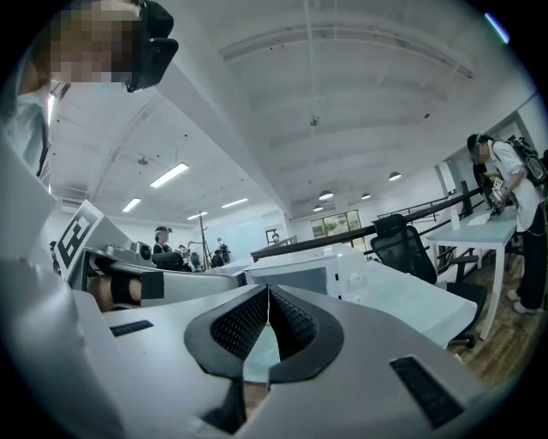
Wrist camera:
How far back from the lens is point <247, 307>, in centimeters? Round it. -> 8
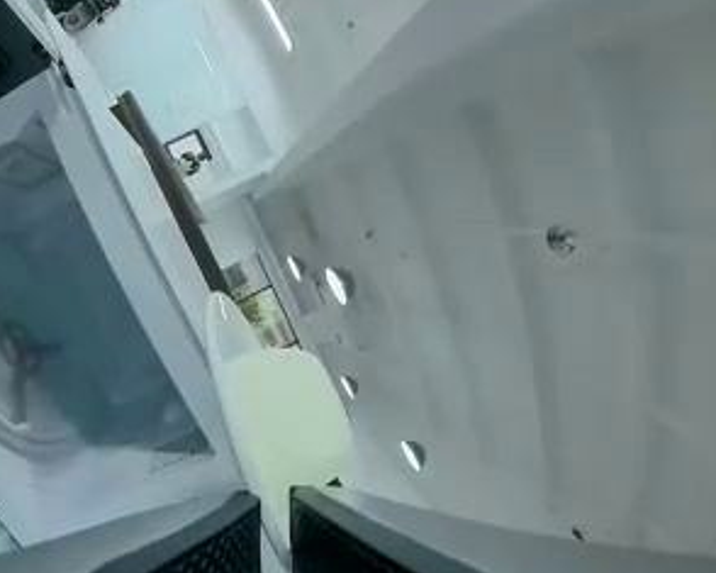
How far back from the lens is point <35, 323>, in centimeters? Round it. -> 32
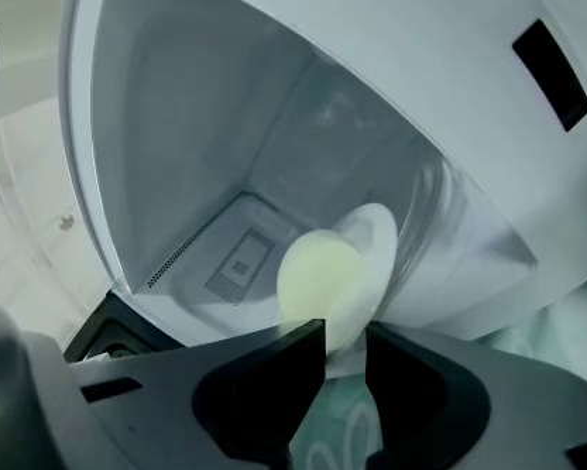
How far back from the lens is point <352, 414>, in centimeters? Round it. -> 14
